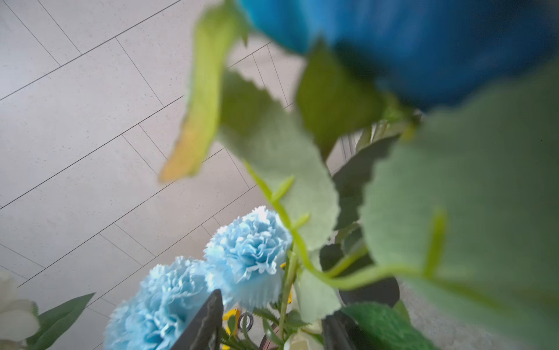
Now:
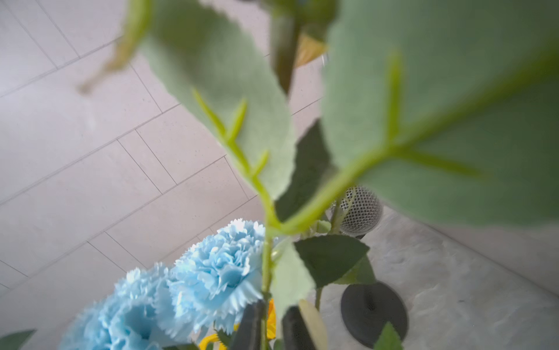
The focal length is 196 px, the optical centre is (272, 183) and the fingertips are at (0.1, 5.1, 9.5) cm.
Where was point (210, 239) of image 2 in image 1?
[236, 227]
